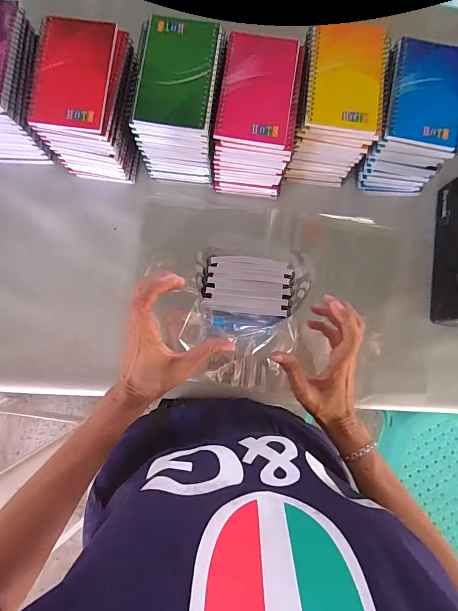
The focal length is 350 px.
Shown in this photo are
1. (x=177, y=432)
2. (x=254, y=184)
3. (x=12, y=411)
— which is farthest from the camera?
(x=12, y=411)

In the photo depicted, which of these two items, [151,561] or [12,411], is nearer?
[151,561]

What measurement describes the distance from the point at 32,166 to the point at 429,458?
0.887m

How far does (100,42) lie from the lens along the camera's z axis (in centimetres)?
39.2

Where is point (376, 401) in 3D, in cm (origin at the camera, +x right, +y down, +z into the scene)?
(20.2, 13.2, 48.2)

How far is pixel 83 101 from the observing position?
38.6cm

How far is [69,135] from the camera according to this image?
403mm

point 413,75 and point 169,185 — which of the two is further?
point 169,185

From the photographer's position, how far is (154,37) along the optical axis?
390mm

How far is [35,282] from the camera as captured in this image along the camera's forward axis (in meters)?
0.490

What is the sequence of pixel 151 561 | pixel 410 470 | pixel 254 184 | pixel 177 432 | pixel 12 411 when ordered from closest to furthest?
pixel 151 561, pixel 177 432, pixel 254 184, pixel 410 470, pixel 12 411

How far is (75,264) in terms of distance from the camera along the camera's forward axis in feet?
1.632

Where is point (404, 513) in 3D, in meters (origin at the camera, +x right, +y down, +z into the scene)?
(0.175, 0.207, 0.351)

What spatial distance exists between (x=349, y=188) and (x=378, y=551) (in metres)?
0.450

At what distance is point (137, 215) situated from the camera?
1.626ft

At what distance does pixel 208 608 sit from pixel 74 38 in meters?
0.524

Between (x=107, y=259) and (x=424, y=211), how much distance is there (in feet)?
1.531

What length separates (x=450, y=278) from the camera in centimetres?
46.2

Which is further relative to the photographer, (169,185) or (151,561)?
(169,185)

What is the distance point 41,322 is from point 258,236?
1.075ft

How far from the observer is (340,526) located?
230 mm

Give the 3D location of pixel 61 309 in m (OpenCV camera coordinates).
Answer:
(-0.235, 0.005, 0.493)

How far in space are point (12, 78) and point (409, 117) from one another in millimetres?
455
